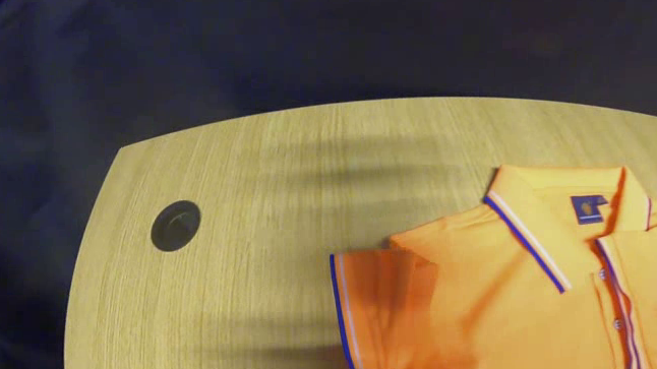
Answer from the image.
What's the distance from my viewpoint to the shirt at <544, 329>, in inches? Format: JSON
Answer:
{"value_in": 6.8}
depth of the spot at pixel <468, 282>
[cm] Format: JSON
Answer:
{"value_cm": 21.5}
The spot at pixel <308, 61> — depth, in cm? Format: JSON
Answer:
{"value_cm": 30.7}
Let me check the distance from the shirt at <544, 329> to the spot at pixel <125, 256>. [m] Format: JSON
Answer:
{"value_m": 0.399}
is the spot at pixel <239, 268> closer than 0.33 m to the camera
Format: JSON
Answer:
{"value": true}
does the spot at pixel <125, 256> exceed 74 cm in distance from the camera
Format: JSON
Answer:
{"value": false}
